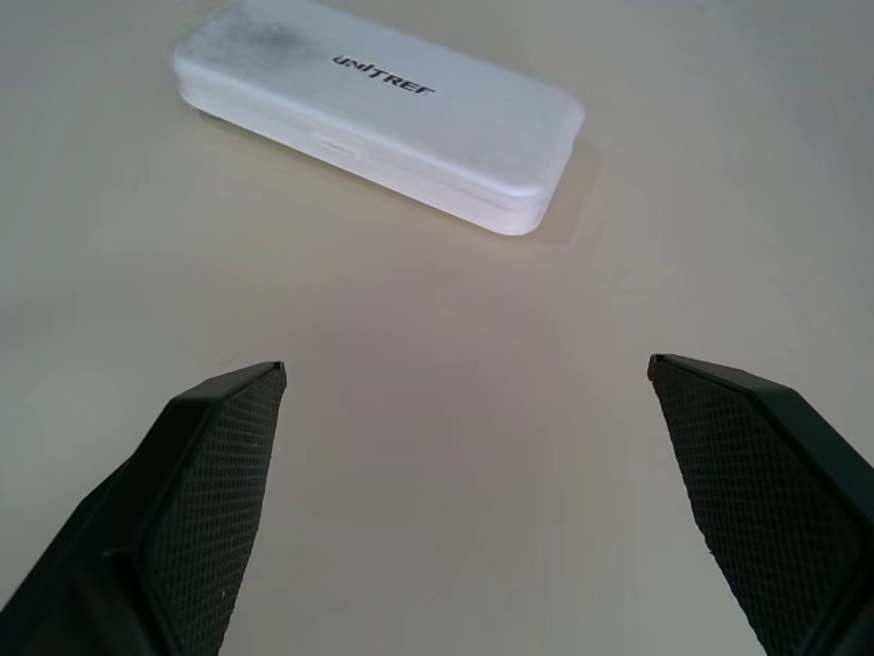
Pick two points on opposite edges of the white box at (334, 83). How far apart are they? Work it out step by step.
True span ≈ 17.9 cm
Edges: (195, 28), (562, 175)
Span in the image = √((562 − 195)² + (175 − 28)²) = 395 px
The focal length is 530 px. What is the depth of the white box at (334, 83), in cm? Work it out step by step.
Distance from the camera = focal length × true span ÷ span in the image = 530 × 17.9 ÷ 395 = 24.0 cm
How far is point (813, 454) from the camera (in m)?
0.062
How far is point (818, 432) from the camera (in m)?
0.065
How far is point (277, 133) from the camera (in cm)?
23.4
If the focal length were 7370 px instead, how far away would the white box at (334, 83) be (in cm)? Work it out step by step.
Distance from the camera = focal length × true span ÷ span in the image = 7370 × 17.9 ÷ 395 = 334.0 cm
